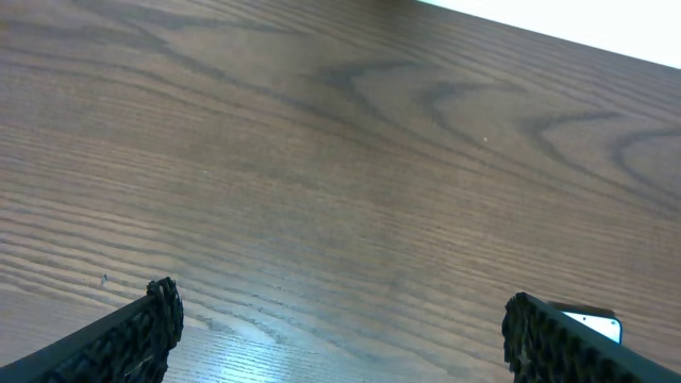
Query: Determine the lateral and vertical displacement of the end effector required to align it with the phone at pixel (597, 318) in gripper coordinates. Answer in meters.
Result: Move 0.241 m right and 0.178 m down.
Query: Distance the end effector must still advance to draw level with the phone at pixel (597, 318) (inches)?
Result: Looks like 6.6 in.
